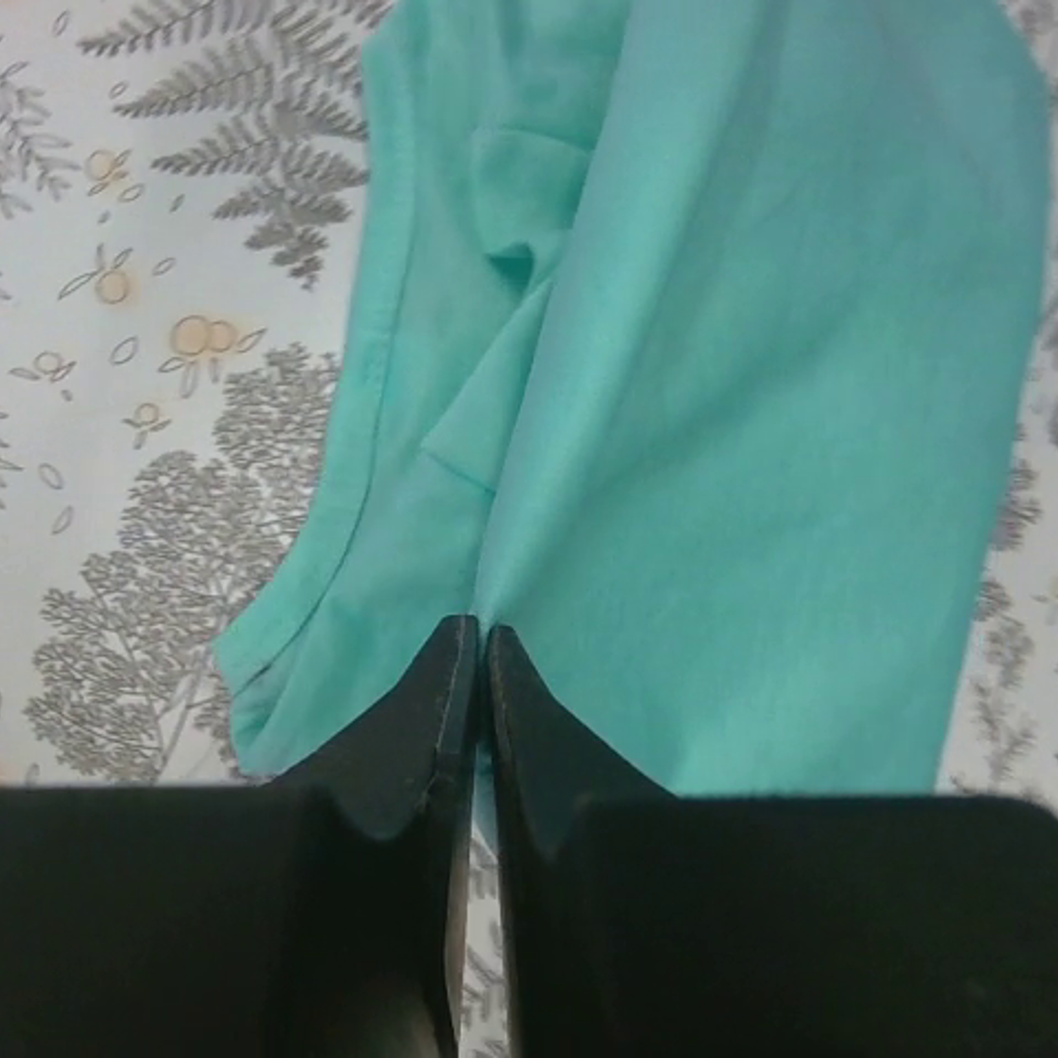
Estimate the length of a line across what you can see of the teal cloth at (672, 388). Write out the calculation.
Real size ~ 19.6 cm
Edges: (344, 373), (1016, 405)
Size in pixels = sqrt((1016 - 344)**2 + (405 - 373)**2) = 673 px
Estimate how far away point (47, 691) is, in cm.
22.3
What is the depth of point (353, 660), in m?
0.230
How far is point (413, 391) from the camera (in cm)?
23.9
